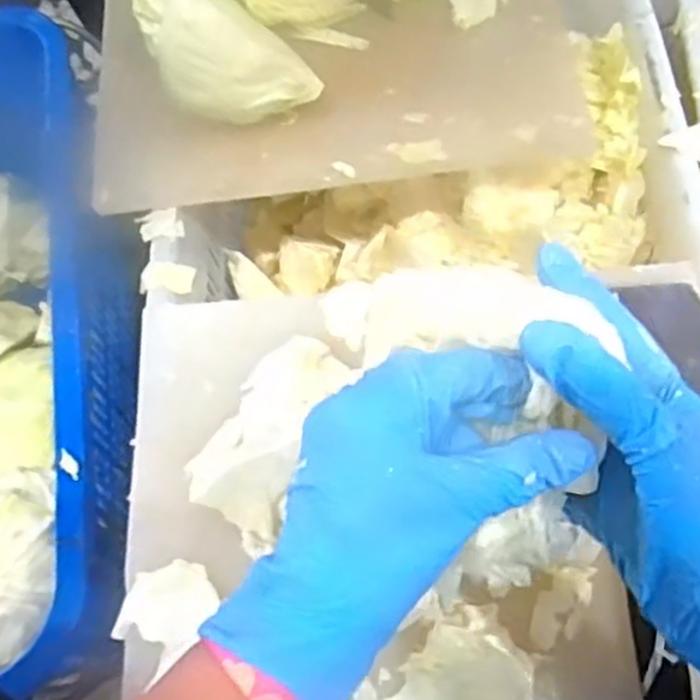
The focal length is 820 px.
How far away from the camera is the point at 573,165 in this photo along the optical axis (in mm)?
684

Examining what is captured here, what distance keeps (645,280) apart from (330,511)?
0.384m

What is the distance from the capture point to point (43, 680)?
1.752ft

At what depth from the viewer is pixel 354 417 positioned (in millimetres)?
313

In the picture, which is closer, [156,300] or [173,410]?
[173,410]

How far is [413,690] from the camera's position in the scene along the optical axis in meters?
0.468

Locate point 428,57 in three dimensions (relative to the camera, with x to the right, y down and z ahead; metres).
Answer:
(0.068, -0.251, 0.700)

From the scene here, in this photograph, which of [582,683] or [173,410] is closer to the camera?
[582,683]

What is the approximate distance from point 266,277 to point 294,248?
3.9cm

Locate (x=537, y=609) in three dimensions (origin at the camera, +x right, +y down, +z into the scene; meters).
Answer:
(0.110, 0.153, 0.483)

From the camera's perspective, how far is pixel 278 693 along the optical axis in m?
0.294

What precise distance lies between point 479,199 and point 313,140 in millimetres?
151

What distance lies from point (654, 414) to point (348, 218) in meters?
0.569

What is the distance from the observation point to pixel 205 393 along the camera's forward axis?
57.7 centimetres

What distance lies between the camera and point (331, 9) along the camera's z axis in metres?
0.708

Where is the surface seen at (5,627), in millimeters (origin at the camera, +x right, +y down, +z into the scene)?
(-250, 202, 623)

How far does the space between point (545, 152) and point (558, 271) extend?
1.038 feet

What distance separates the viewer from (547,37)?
692mm

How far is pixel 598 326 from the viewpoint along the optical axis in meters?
0.335

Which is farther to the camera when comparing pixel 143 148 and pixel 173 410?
pixel 143 148

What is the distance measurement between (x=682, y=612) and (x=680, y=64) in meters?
0.551

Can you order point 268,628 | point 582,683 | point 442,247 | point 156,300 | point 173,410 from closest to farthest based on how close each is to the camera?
1. point 268,628
2. point 582,683
3. point 173,410
4. point 156,300
5. point 442,247

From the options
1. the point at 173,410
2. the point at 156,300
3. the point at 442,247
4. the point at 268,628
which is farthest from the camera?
the point at 442,247
